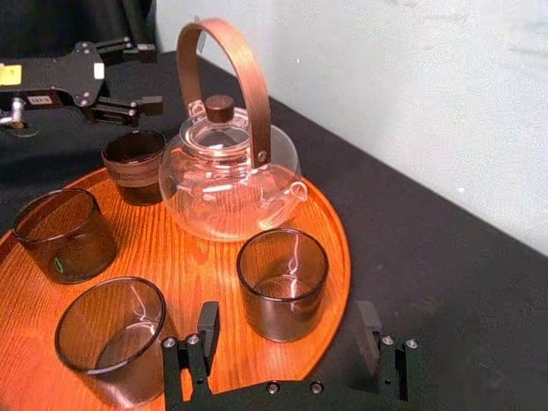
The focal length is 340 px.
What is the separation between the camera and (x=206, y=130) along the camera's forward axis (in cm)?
30.7

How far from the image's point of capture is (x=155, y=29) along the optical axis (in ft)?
3.168

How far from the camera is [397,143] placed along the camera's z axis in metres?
0.417

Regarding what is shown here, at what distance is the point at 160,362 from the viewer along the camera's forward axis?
214 mm

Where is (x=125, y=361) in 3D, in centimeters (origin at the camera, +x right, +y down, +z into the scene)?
(-8.5, 8.5, 18.9)

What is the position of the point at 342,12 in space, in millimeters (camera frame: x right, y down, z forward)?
(80, -240, 404)

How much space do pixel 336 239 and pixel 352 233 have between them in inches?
0.81

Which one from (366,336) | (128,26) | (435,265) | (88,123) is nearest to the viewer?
(366,336)

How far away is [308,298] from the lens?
0.727 feet

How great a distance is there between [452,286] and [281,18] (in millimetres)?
435

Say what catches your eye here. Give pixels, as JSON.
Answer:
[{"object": "glass", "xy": [282, 283]}]

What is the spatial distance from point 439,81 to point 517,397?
11.10 inches

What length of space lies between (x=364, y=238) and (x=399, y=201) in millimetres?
73

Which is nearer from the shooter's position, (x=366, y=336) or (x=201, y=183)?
(x=366, y=336)

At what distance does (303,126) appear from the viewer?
50.8 cm

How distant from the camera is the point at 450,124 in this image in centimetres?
34.9

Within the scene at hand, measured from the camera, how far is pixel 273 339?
25.4 cm

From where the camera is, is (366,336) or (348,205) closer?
(366,336)
